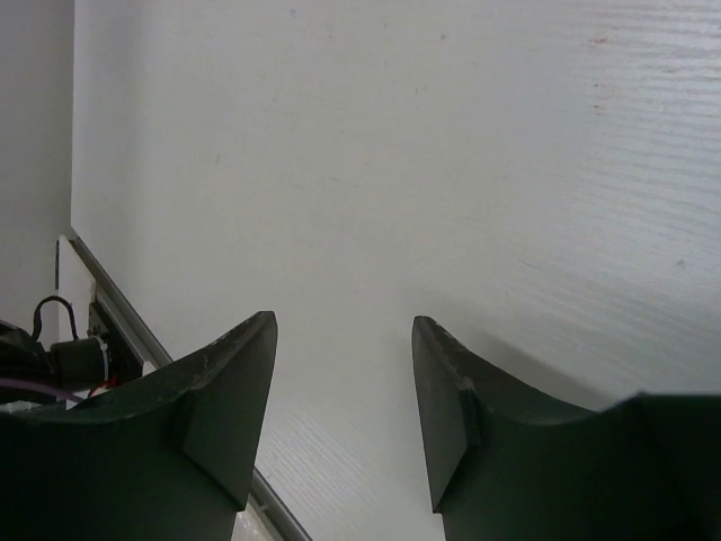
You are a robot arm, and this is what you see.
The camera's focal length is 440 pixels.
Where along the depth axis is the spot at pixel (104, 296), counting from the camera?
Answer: 22.3 in
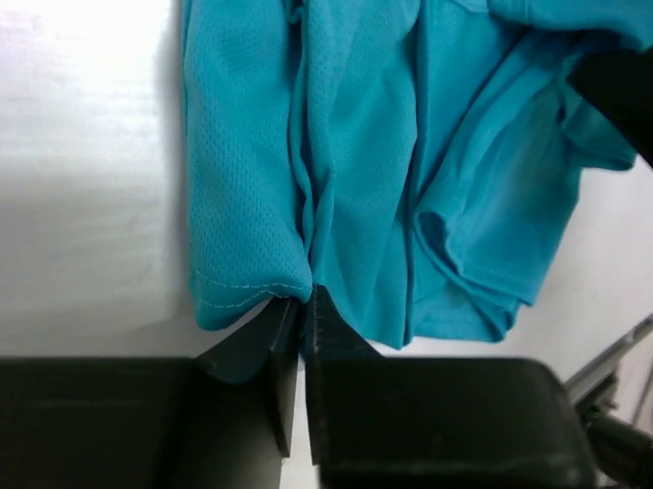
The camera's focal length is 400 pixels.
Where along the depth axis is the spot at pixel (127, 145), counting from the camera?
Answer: 4.1 in
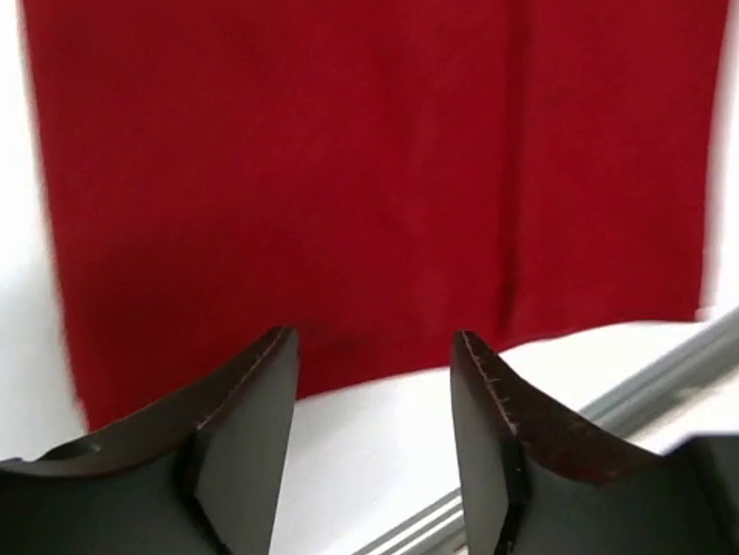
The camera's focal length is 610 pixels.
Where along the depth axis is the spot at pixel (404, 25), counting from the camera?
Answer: 7.6 in
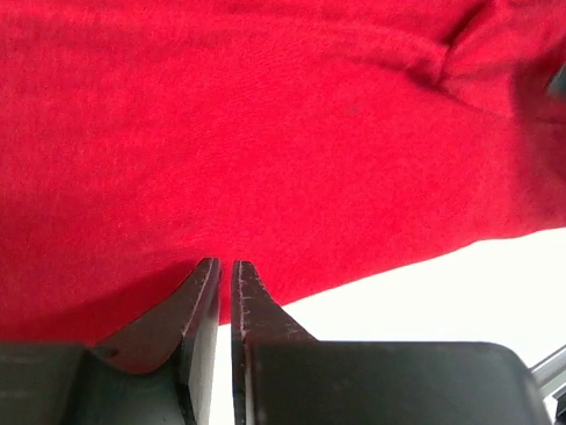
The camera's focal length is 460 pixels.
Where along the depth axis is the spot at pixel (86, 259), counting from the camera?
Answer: 5.2 in
